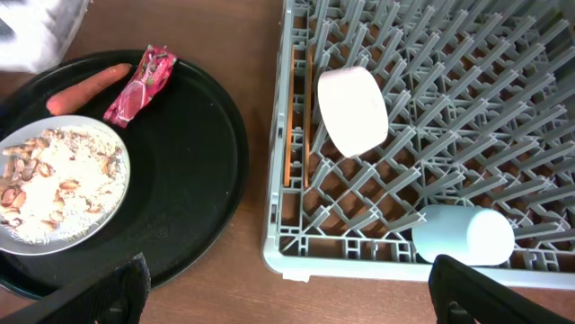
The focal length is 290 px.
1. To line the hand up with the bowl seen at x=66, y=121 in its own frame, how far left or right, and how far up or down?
Move 12.1 inches left and 1.8 inches down.
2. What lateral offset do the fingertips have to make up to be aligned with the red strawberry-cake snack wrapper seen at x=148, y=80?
Maybe 8.2 inches left.
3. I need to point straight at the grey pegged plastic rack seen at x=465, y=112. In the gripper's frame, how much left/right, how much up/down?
Move 10.4 inches right and 1.6 inches down.
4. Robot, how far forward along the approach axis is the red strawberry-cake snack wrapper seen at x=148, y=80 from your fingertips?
Roughly 14.7 inches ahead of the tips.
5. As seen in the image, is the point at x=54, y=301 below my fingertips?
Yes.
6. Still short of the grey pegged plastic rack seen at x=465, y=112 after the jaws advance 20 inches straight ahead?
no
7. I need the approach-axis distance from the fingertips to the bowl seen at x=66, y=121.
The bowl seen at x=66, y=121 is 12.5 inches ahead.
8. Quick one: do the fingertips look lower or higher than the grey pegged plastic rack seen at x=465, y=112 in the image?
In the image, the fingertips appear lower than the grey pegged plastic rack seen at x=465, y=112.
